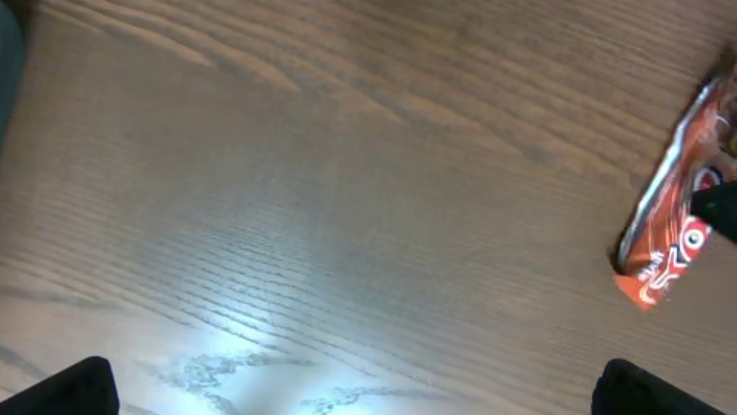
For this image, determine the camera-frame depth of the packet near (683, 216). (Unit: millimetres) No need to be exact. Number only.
349
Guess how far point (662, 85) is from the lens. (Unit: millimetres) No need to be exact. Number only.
361
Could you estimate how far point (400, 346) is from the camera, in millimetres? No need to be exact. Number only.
365
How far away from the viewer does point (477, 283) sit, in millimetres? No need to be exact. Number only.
365
